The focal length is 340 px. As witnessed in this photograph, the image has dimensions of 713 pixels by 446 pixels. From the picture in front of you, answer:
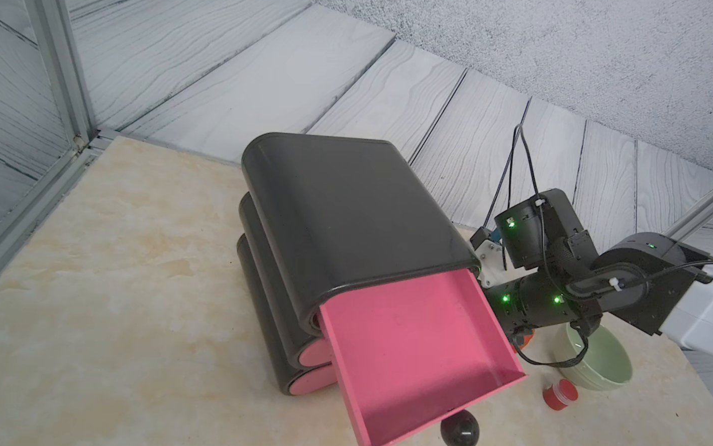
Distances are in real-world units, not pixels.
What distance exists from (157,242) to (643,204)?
35.77 inches

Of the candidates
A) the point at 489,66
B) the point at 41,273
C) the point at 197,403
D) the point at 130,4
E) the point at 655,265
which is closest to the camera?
the point at 655,265

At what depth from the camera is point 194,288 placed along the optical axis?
1.329 feet

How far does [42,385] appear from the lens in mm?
294

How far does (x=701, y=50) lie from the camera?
0.538m

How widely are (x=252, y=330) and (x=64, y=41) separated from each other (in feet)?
1.427

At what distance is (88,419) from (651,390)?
79.7 cm

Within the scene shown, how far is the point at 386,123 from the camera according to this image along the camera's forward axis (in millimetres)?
582

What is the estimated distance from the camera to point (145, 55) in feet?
1.673

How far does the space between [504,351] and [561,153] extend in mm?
482

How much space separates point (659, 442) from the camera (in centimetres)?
46.1

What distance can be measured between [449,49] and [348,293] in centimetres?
40.9

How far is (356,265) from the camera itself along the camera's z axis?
0.262 metres

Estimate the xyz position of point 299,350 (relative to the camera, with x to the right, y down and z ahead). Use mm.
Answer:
(-49, 104, 283)

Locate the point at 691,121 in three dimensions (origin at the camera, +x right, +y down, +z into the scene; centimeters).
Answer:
(60.1, -16.8, 60.8)

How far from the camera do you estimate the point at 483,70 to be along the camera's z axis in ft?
1.811

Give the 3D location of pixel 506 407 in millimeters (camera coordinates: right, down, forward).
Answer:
(203, 233, 423)

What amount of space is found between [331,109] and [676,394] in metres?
0.758

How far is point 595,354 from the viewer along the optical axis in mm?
498

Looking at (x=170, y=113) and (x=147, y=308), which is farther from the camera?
(x=170, y=113)

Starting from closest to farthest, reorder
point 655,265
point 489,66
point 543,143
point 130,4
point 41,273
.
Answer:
point 655,265 → point 41,273 → point 130,4 → point 489,66 → point 543,143

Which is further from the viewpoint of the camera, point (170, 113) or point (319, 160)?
point (170, 113)

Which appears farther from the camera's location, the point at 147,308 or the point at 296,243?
the point at 147,308
